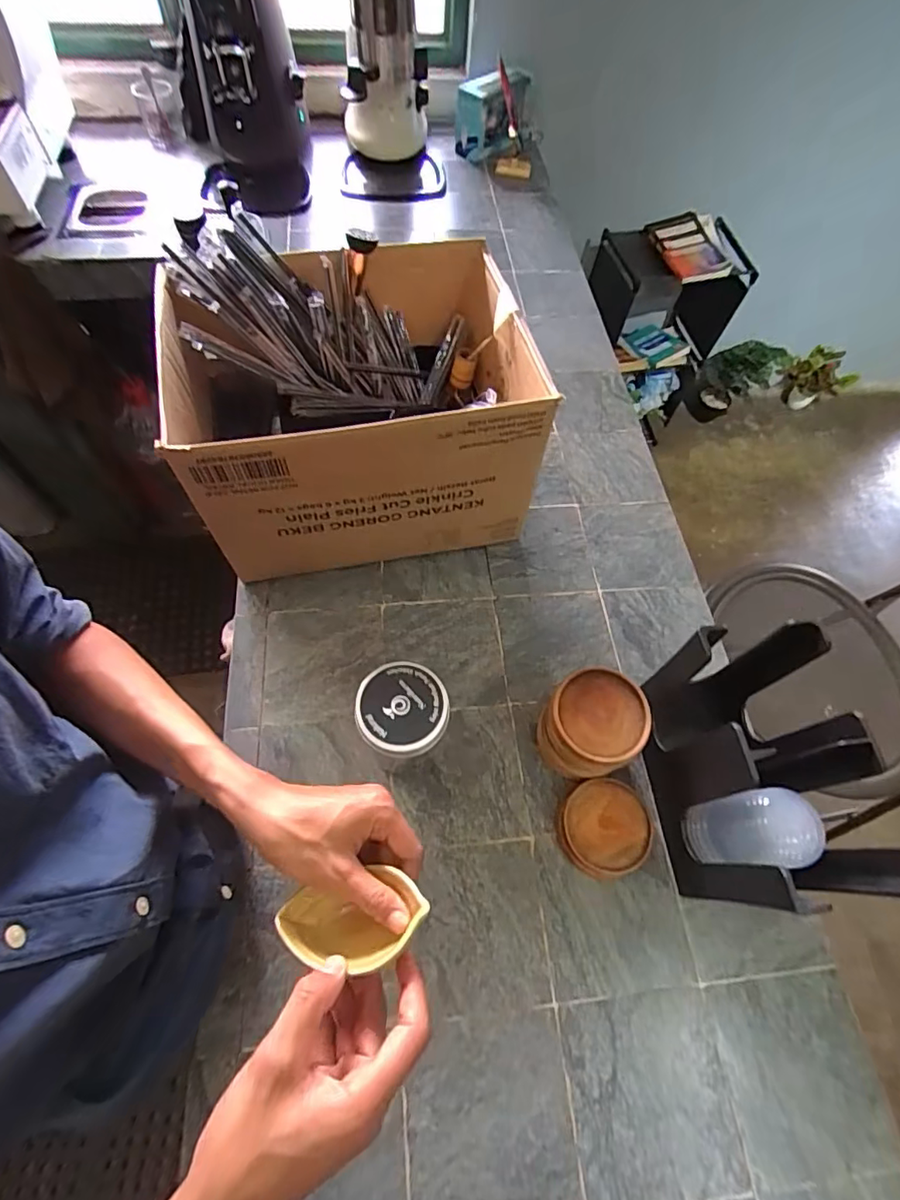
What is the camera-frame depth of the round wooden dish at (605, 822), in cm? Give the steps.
Opposite edges: (604, 778), (604, 878)
Actual size across the view ≈ 10.8 cm
Size in pixels = 878 - 778 = 100 px
Focal length ≈ 530 px
Depth = focal length * actual size / size in pixels = 530 * 10.8 / 100 = 57.2 cm
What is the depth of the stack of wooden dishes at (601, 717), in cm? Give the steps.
Opposite edges: (537, 724), (652, 724)
Actual size across the view ≈ 12.6 cm
Size in pixels = 652 - 537 = 115 px
Depth = focal length * actual size / size in pixels = 530 * 12.6 / 115 = 58.1 cm
